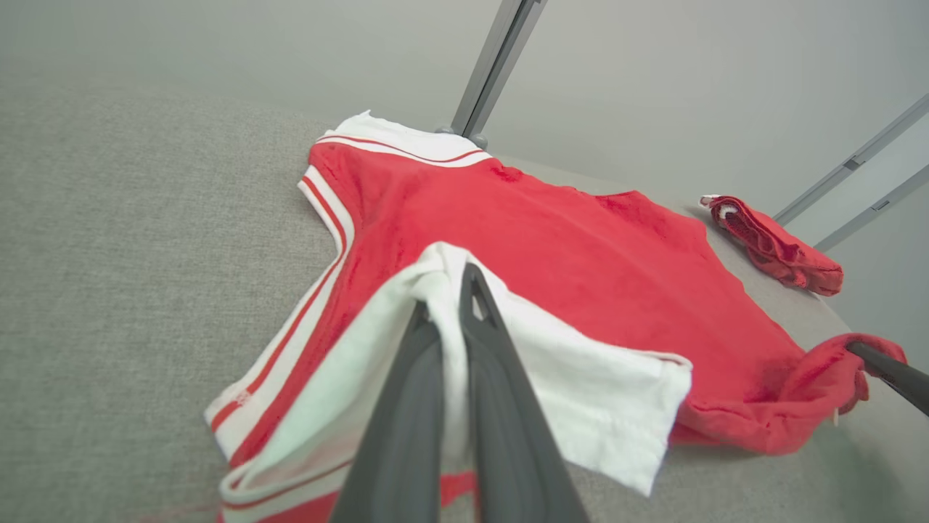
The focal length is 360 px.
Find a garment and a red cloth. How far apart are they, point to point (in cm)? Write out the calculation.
Garment: at (604, 258), depth ~ 29.0 cm
Red cloth: at (801, 267), depth ~ 41.9 cm
Gap in the image plane ~ 29.7 cm
Depth gap = 41.9 - 29.0 = 12.9 cm
Total distance = sqrt(gap in the image plane**2 + depth gap**2) = sqrt(29.7**2 + 12.9**2) = 32.4 cm
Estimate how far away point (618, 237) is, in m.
0.325
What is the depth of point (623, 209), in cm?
36.9
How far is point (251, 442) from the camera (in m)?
0.123
